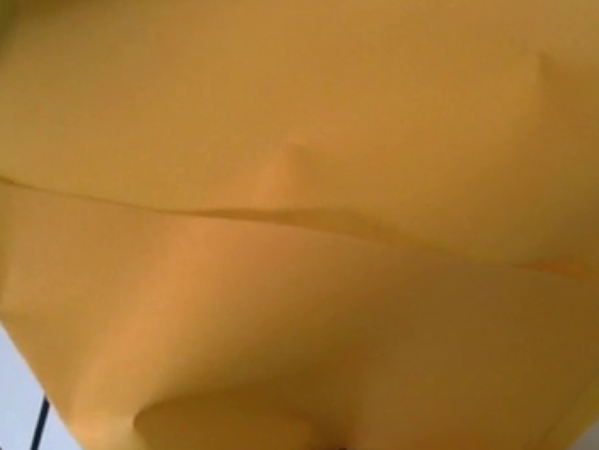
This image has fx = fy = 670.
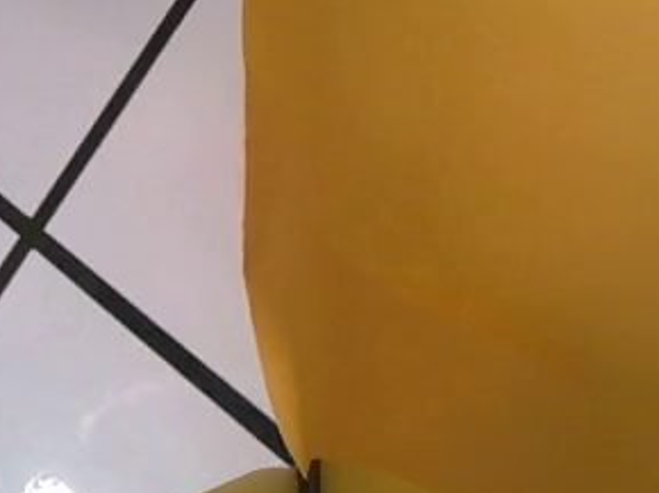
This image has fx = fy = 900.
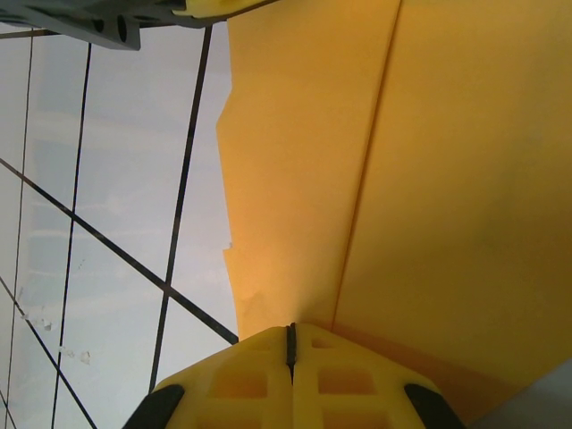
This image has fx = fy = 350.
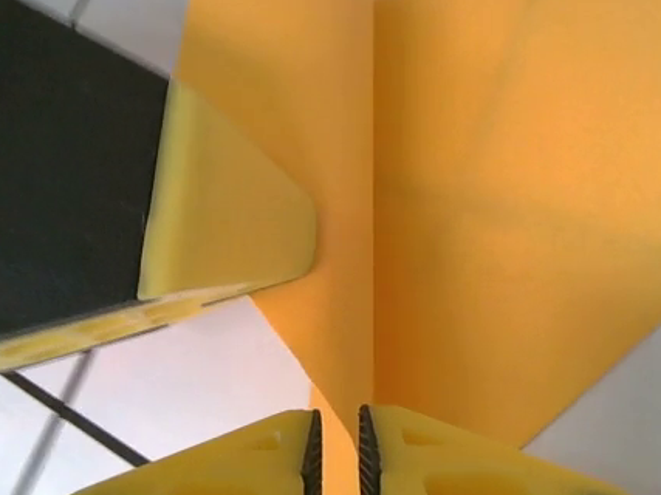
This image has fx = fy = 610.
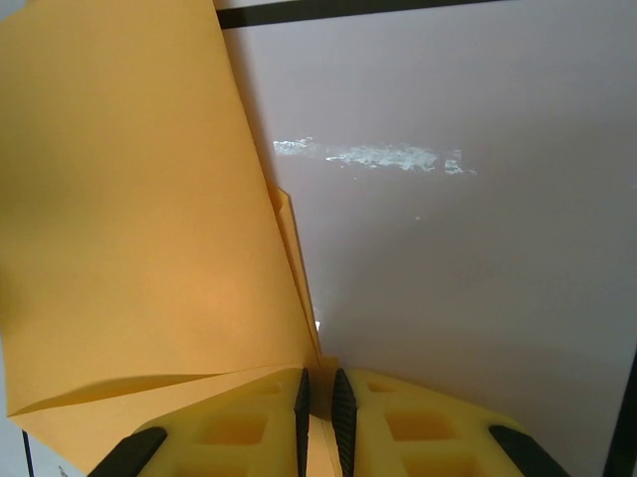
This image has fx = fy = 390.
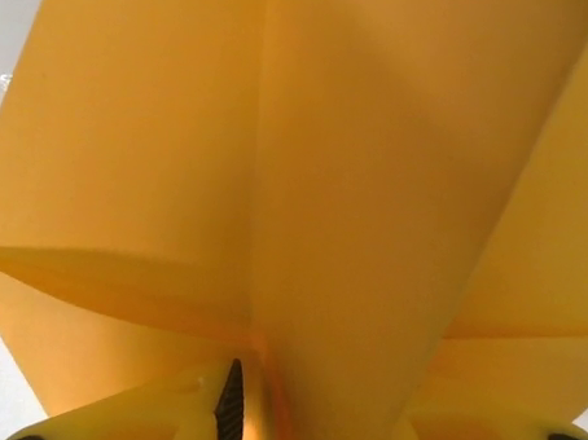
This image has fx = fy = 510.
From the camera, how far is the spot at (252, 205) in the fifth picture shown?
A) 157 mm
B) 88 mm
B
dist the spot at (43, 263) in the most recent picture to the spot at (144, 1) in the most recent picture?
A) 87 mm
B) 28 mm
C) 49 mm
C
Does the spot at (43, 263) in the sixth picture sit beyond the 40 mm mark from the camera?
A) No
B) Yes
B
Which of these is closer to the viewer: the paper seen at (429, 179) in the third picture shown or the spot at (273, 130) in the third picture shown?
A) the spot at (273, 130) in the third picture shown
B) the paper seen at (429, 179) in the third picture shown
B
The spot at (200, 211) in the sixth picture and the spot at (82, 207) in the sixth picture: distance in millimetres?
21 mm
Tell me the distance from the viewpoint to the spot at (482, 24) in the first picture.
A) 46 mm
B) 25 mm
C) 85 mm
C
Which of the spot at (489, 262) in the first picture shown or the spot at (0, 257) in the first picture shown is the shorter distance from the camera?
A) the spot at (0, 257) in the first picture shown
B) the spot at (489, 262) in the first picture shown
A
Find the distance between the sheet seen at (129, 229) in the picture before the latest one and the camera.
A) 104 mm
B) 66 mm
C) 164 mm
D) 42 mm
A
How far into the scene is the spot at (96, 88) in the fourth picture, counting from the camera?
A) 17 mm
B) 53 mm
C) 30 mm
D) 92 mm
D
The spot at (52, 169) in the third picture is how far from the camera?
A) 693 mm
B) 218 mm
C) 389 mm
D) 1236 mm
B
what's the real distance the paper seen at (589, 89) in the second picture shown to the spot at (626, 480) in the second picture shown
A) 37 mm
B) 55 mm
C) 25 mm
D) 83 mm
B
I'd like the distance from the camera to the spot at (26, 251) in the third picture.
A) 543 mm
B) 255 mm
B
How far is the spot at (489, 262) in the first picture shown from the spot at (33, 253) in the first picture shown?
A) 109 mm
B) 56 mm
B
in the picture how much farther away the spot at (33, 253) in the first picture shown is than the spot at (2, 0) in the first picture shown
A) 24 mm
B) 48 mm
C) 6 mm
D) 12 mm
A
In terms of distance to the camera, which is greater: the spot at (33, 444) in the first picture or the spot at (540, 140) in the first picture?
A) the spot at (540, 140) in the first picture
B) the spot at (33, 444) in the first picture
B
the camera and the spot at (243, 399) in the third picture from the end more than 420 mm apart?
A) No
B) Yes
A
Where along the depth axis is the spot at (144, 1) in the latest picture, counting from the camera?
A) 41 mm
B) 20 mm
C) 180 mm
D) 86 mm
D
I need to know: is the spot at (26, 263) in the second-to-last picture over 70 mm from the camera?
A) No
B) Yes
B
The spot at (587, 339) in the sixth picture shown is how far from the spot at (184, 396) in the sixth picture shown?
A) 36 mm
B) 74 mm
B
